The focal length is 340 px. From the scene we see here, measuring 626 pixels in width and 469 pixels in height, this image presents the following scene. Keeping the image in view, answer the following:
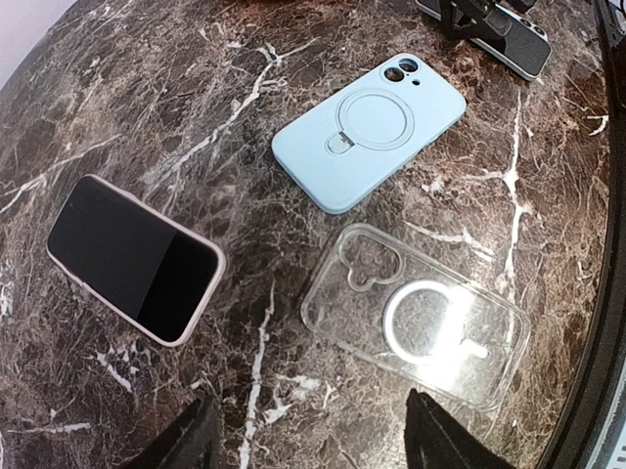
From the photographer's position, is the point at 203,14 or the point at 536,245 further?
the point at 203,14

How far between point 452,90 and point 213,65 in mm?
205

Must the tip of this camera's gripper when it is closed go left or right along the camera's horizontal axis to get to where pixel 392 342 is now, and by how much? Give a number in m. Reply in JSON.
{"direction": "right", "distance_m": 0.053}

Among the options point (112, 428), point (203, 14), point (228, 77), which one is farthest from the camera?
point (203, 14)

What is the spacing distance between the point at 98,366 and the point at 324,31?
34.1cm

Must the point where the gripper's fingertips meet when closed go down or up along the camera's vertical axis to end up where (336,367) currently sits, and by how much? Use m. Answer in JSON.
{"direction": "down", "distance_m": 0.029}

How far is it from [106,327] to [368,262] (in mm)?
194

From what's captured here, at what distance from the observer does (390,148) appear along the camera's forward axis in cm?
22.4

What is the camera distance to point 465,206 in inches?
8.78

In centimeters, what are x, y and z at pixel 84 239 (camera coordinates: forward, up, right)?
(21.5, -0.3, -16.5)

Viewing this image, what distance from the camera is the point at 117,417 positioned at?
0.193 meters

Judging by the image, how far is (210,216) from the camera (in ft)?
0.752

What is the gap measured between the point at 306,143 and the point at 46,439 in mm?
324

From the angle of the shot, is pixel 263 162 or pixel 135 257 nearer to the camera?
pixel 135 257

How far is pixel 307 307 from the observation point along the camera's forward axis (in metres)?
0.210

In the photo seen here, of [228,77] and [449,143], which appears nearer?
[449,143]

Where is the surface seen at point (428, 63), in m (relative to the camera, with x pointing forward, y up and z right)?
(0.259, 0.153, 0.110)

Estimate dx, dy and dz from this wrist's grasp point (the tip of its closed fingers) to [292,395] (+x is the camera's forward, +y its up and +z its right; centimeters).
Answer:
(10.4, -4.7, -1.0)

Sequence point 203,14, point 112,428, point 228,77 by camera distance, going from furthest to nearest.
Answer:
point 203,14 > point 228,77 > point 112,428

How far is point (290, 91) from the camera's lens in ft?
0.834

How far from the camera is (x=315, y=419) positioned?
19.1cm

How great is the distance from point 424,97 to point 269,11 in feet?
0.596

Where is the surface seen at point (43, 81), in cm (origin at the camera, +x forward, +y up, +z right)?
(28.4, 18.4, -31.1)

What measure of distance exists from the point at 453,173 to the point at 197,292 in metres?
0.198

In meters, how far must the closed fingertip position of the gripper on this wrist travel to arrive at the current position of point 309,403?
0.114

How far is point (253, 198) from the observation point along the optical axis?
9.10 inches

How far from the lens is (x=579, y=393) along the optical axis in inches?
7.08
